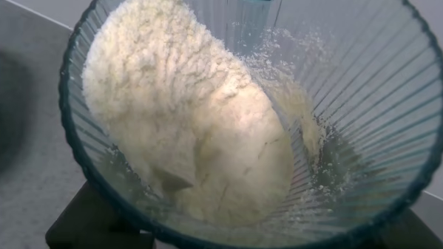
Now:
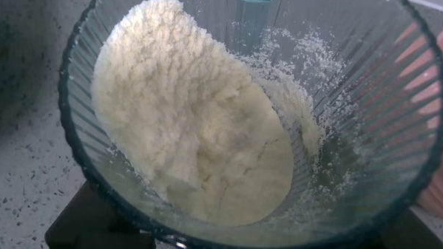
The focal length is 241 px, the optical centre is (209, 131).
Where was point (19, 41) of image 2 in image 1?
[6, 123]
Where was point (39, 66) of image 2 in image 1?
[17, 140]
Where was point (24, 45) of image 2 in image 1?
[9, 126]
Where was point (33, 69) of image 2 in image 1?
[13, 142]
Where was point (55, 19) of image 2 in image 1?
[33, 110]
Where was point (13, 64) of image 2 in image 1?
[0, 138]
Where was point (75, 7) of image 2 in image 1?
[47, 103]
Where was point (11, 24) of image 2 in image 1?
[2, 111]
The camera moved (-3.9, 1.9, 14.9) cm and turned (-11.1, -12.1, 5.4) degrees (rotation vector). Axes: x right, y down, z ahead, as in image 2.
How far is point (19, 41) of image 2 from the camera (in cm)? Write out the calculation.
In image 1: (6, 123)
Lens distortion: small
Without the rotation = (6, 123) rotated by (11.1, 12.1, -5.4) degrees = (76, 95)
Disparity in x = 76 - 19 = 57 px
Pixels from centre = 76 - 209 = -133 px
Depth = (focal length * move right - pixels from centre * move ahead) / disparity = (241 * (-3.9) - (-133) * 14.9) / 57 = (-939.9 - (-1981.7)) / 57 = 1041.8 / 57 = 18.3 cm
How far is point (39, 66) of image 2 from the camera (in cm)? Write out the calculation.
In image 1: (17, 140)
Lens distortion: small
Without the rotation = (17, 140) rotated by (11.1, 12.1, -5.4) degrees = (88, 108)
Disparity in x = 88 - 39 = 49 px
Pixels from centre = 88 - 209 = -121 px
Depth = (focal length * move right - pixels from centre * move ahead) / disparity = (241 * (-3.9) - (-121) * 14.9) / 49 = (-939.9 - (-1802.9)) / 49 = 863 / 49 = 17.6 cm
